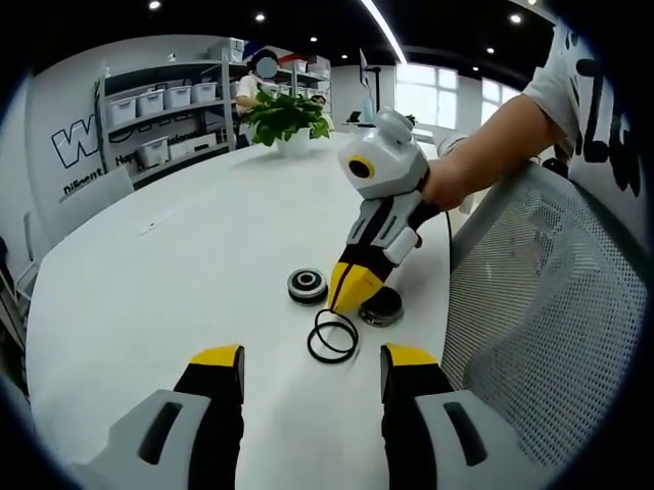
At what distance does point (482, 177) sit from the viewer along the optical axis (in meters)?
0.20

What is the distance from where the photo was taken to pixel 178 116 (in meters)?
1.75

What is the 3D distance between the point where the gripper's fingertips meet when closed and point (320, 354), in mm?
71

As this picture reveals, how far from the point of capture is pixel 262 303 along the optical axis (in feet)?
0.74

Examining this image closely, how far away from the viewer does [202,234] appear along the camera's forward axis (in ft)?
1.15

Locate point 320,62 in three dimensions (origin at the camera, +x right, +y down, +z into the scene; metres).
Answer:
(-0.061, -3.517, 2.960)

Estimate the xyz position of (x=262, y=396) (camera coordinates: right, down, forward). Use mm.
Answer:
(-50, 120, 142)

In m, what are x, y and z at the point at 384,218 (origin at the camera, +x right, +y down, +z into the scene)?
(0.062, -0.031, 0.213)

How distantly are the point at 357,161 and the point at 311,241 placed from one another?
159 mm

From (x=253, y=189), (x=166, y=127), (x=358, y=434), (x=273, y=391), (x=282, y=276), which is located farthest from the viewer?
(x=166, y=127)

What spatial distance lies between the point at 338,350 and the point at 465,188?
0.22 m

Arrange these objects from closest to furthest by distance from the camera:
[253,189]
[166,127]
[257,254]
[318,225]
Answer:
1. [257,254]
2. [318,225]
3. [253,189]
4. [166,127]

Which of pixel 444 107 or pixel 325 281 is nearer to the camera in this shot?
pixel 325 281

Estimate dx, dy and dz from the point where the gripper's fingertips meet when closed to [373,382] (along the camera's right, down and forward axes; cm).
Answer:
(3.8, 5.2, 3.7)

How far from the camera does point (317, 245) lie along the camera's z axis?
314 millimetres

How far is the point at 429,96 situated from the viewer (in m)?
3.56

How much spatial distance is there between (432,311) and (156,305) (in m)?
0.33

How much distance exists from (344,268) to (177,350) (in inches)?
7.58

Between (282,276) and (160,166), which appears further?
(160,166)

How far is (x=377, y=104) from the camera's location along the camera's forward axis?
1.73 metres

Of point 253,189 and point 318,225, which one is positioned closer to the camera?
point 318,225

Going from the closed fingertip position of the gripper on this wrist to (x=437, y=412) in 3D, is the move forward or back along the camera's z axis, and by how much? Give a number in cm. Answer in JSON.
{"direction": "back", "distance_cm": 6.8}

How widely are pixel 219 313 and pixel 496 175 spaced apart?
0.37 metres

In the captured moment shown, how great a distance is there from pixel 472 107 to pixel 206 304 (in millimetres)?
5606

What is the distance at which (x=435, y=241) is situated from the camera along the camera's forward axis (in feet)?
1.05

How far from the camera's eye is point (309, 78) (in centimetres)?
299.3

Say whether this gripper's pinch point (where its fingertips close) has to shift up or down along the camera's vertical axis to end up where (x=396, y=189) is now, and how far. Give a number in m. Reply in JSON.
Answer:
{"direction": "up", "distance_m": 0.115}
